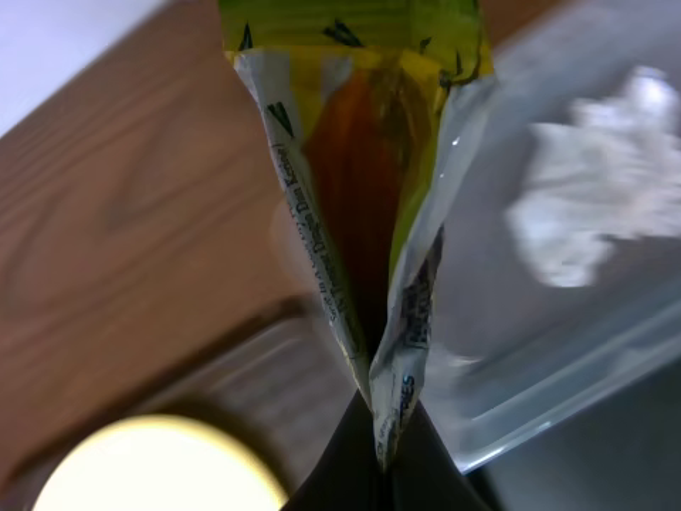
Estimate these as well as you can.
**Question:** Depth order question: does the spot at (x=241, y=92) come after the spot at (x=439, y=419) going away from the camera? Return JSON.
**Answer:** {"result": true}

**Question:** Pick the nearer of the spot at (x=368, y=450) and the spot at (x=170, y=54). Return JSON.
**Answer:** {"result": "spot at (x=368, y=450)"}

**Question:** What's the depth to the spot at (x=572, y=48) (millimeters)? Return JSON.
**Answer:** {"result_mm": 265}

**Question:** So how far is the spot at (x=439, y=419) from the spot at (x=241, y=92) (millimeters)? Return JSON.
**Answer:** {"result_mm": 250}

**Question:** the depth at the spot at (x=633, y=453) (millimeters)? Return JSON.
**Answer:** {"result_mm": 252}

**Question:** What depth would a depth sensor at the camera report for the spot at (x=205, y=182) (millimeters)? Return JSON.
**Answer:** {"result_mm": 322}

